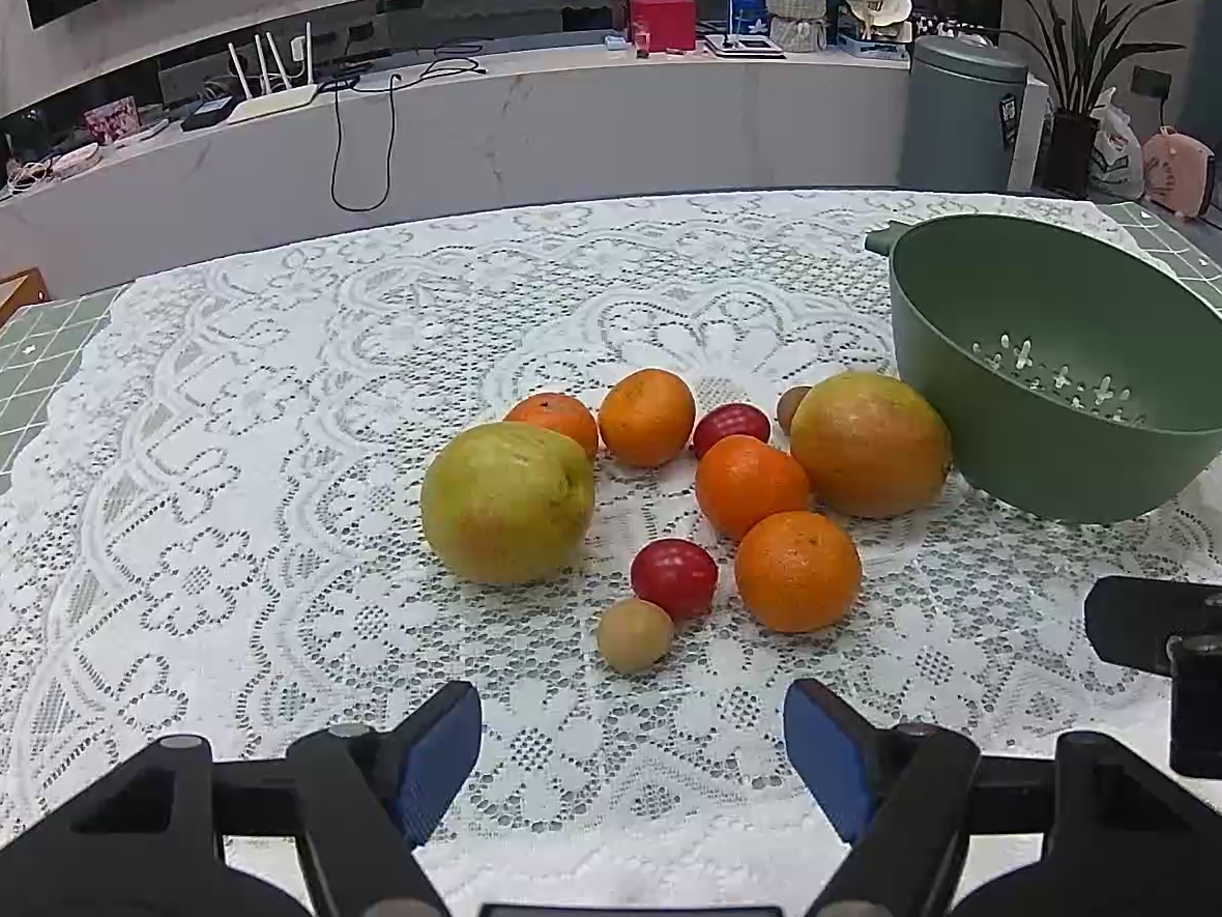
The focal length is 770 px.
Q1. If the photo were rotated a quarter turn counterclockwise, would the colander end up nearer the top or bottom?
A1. Top

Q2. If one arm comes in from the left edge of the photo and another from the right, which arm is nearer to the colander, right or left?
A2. Right

